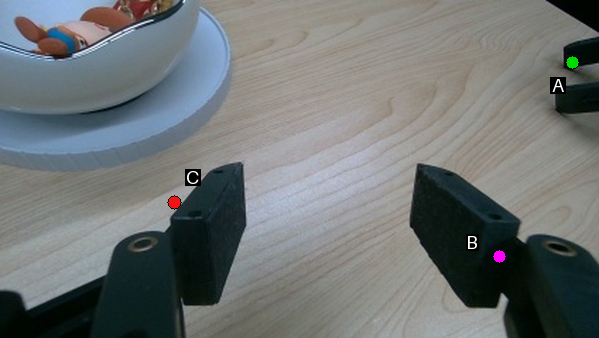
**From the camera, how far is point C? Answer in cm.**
Around 21.3 cm.

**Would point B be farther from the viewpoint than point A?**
Nope

